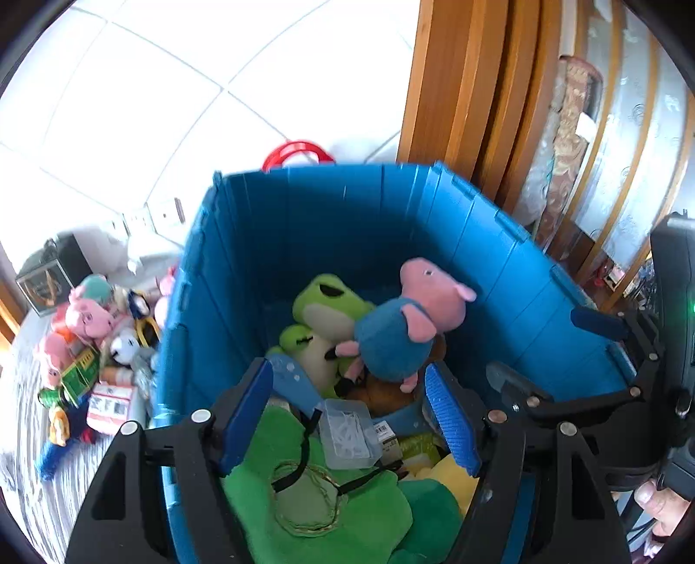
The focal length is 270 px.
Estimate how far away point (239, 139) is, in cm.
53.5
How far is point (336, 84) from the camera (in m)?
0.506
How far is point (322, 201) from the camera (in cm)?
44.8
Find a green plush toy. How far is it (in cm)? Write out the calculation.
Position in the image: (326, 306)
Edge pixels: (314, 332), (346, 286)
Size in pixels = √((346 − 314)² + (332 − 286)²) = 56 px
Actual size ≈ 8.8 cm
Distance from the camera = focal length × actual size ÷ size in pixels = 270 × 8.8 ÷ 56 = 42.4 cm
